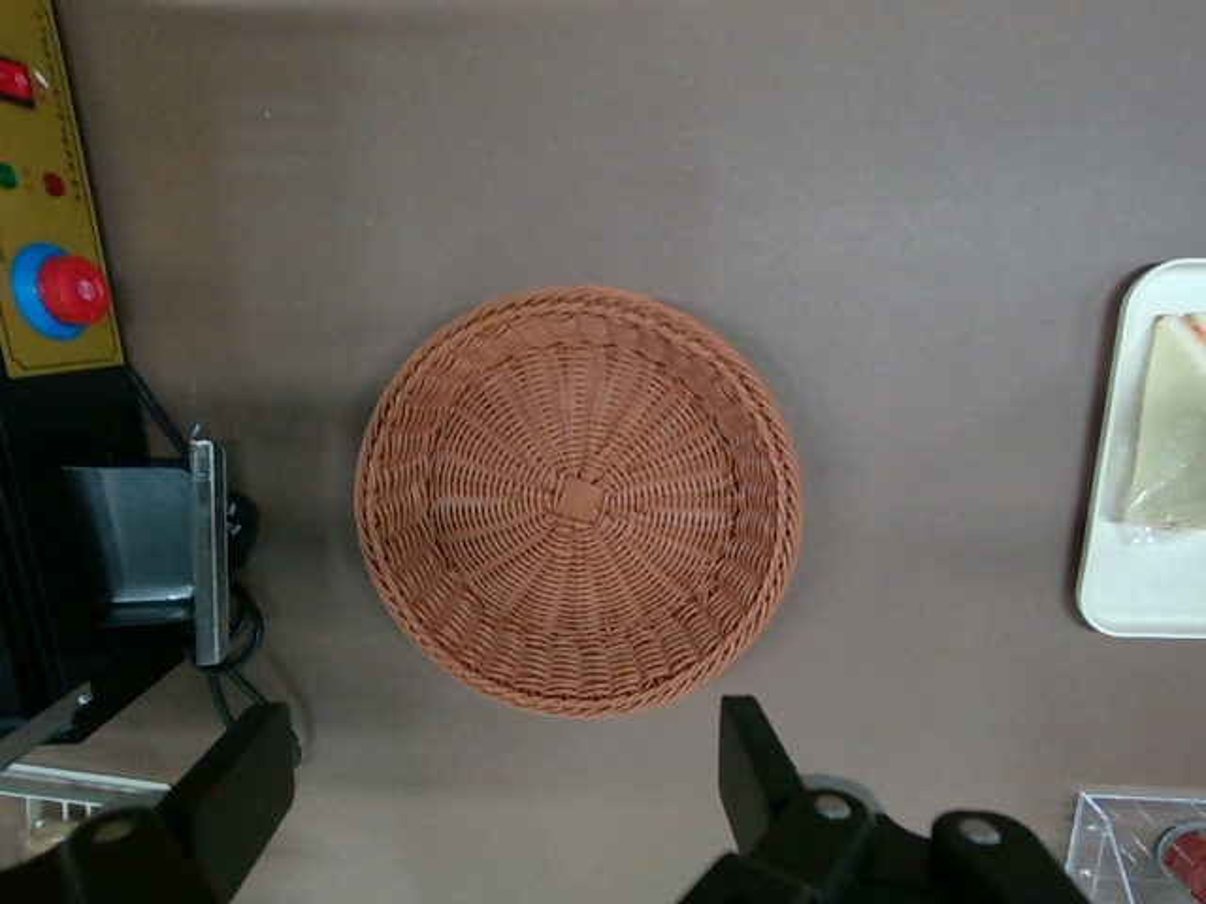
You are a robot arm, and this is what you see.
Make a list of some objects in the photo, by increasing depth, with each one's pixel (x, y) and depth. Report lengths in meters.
1. yellow control box: [55, 311], 0.436 m
2. brown wicker basket: [571, 501], 0.519 m
3. white tray: [1131, 582], 0.524 m

